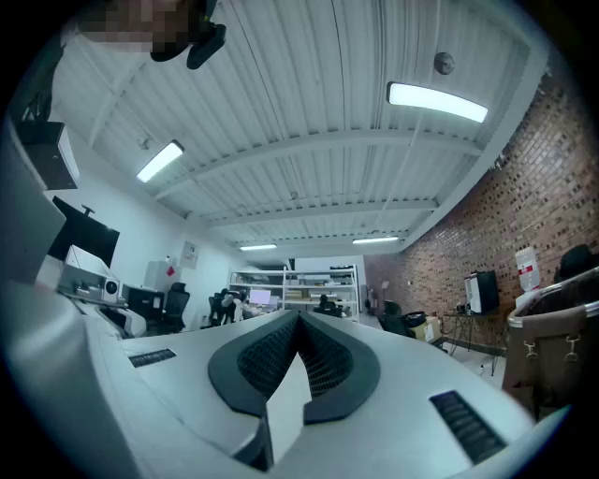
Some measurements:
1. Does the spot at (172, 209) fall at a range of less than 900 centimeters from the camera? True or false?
True.
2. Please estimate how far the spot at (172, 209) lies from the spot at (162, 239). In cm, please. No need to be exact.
About 142 centimeters.
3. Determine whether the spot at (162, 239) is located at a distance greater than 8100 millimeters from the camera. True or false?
False.
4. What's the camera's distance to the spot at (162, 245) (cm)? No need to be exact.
About 408 centimeters.
